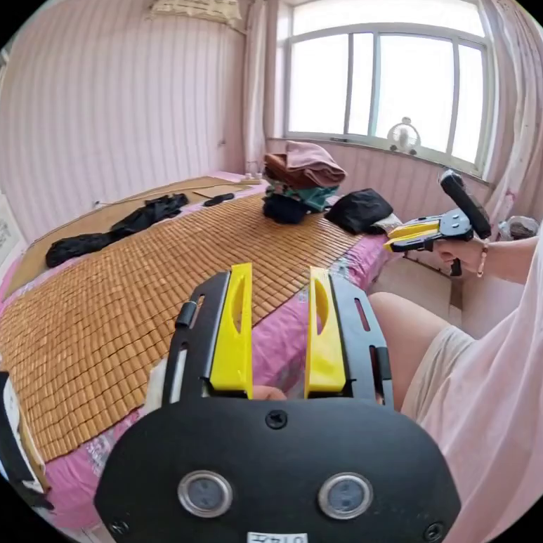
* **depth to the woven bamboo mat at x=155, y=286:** 65.7cm.
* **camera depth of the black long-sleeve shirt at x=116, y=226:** 102.5cm.
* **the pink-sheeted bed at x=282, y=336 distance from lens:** 51.2cm.
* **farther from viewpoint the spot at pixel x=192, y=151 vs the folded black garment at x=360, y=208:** The spot at pixel x=192, y=151.
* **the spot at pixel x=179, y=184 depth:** 192.0cm.
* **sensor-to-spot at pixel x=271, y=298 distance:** 61.4cm.
